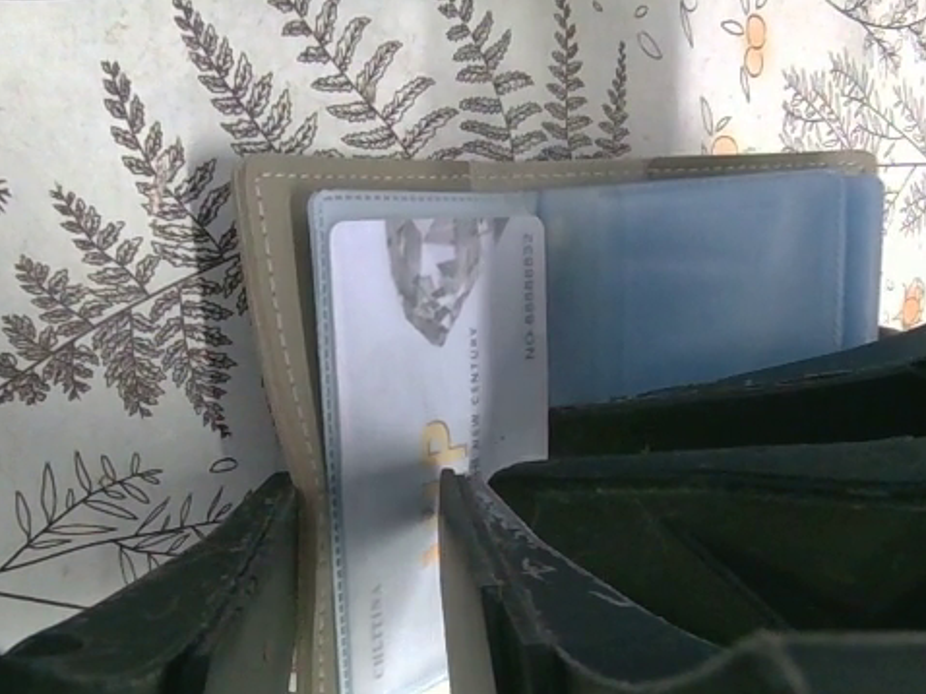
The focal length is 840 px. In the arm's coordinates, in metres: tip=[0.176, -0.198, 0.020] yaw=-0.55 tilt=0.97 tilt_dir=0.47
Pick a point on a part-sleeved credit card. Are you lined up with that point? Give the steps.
Part-sleeved credit card: at (427, 392)
Going straight down, the gripper lands at: (375, 493)
Gap right in the picture: about 0.009 m
Gap up in the picture: about 0.018 m
Picture right, in the arm's axes = (cos(yaw), sin(yaw)) = (cos(-0.55), sin(-0.55)) = (0.853, -0.523)
Picture up, in the arm's axes = (-sin(yaw), cos(yaw)) = (0.523, 0.853)
Move = gap right * picture right + gap up * picture up = 0.009 * (0.853, -0.523) + 0.018 * (0.523, 0.853) = (0.017, 0.011) m
New position = tip + move = (0.176, -0.198) + (0.017, 0.011) = (0.193, -0.187) m
Length of the move = sqrt(0.017^2 + 0.011^2) = 0.02025 m
Lined up (within 0.02 m)? 0.02025 >= 0.02, so no
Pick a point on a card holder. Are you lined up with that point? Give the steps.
Card holder: at (272, 332)
Going straight down, the gripper lands at: (375, 493)
Gap right in the picture: about -0.021 m
Gap up in the picture: about 0.030 m
Picture right, in the arm's axes = (cos(yaw), sin(yaw)) = (cos(-0.55), sin(-0.55)) = (0.853, -0.523)
Picture up, in the arm's axes = (-sin(yaw), cos(yaw)) = (0.523, 0.853)
Move = gap right * picture right + gap up * picture up = -0.021 * (0.853, -0.523) + 0.030 * (0.523, 0.853) = (-0.002, 0.037) m
New position = tip + move = (0.176, -0.198) + (-0.002, 0.037) = (0.174, -0.161) m
Length of the move = sqrt((-0.002)^2 + 0.037^2) = 0.037 m
Lined up (within 0.02 m)? 0.037 >= 0.02, so no
